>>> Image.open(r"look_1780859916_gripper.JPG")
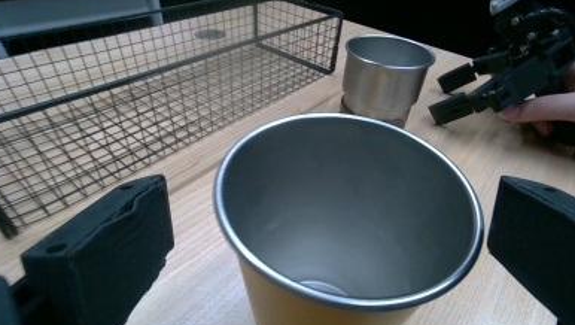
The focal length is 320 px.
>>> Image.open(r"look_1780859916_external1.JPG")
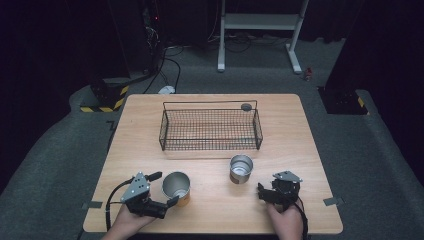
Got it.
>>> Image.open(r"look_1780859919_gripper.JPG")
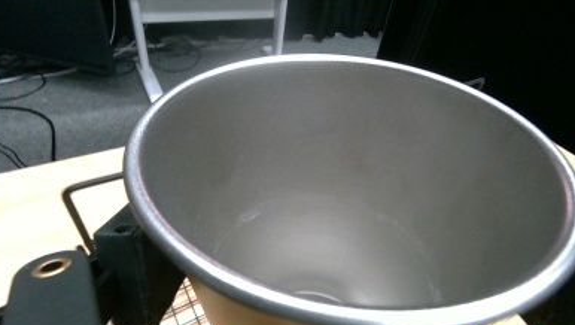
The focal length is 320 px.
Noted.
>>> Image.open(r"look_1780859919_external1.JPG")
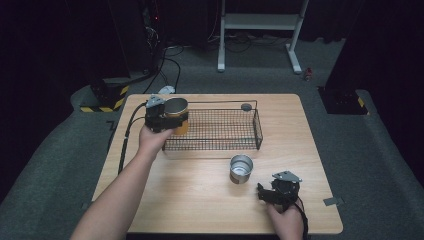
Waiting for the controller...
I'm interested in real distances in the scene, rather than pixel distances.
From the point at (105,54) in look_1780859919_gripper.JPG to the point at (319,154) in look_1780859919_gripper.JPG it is 1485 mm.
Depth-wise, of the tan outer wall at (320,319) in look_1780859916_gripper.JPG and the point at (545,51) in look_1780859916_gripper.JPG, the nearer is the tan outer wall at (320,319) in look_1780859916_gripper.JPG.
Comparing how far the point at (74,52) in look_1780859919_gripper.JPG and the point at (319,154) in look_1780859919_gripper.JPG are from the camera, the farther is the point at (74,52) in look_1780859919_gripper.JPG.
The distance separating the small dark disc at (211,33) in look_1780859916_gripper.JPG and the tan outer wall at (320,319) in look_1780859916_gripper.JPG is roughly 527 mm.
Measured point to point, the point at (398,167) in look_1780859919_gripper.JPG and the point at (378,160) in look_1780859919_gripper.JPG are 6 mm apart.
